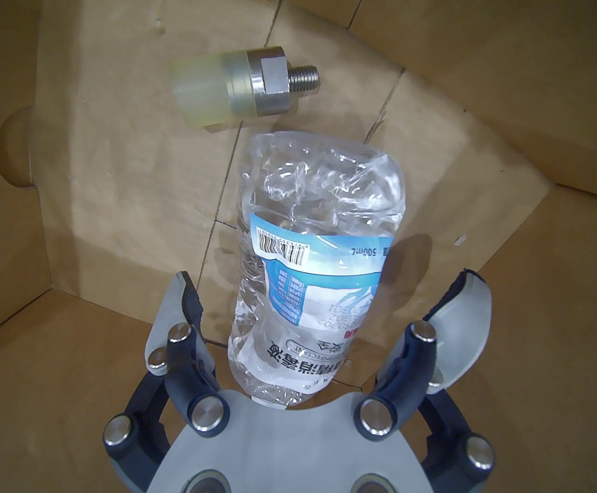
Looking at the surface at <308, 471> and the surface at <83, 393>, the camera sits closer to the surface at <308, 471>.
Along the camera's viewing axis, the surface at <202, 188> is 13.5cm out.
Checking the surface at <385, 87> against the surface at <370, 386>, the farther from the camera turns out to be the surface at <370, 386>.
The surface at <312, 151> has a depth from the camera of 8.2cm.
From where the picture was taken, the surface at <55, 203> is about 14.2cm away.
